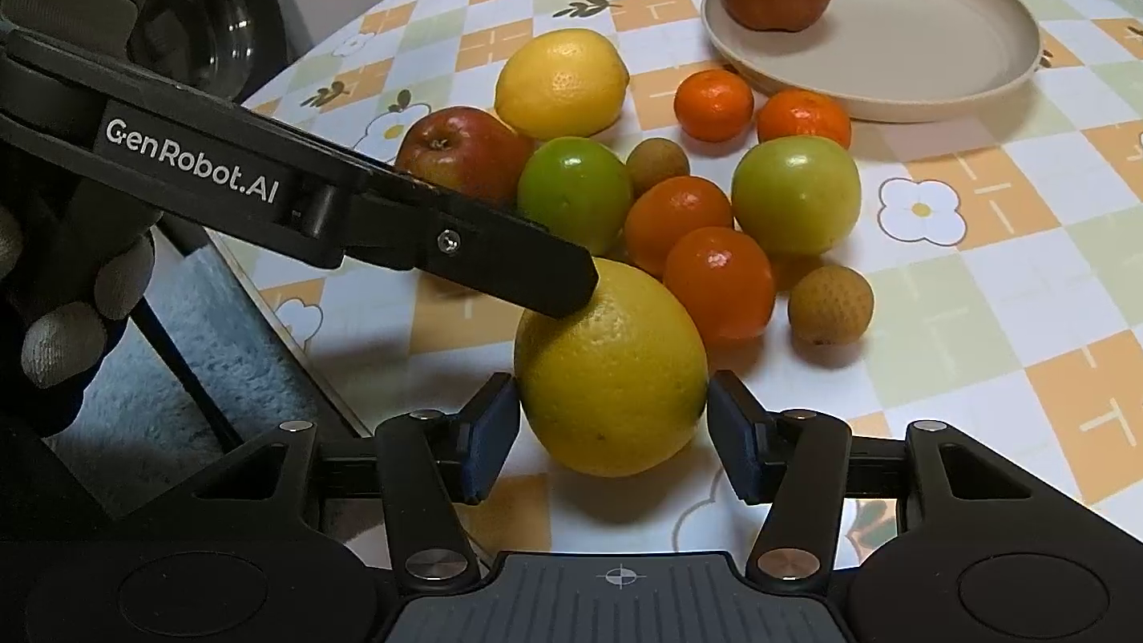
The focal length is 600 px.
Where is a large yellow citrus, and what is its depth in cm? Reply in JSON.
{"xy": [611, 381], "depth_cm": 12.8}
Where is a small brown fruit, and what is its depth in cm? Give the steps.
Position in the image: (830, 305)
Edges: (826, 344), (835, 265)
Apparent size = √((835 - 826)² + (344 - 265)²) = 80 px
Physical size ≈ 2.6 cm
Depth = focal length × physical size / apparent size = 600 × 2.6 / 80 = 19.5 cm
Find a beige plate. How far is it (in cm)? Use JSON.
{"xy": [919, 37], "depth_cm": 29.7}
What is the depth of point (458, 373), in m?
0.219
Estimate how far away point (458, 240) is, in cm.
12.1
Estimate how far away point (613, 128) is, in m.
0.298
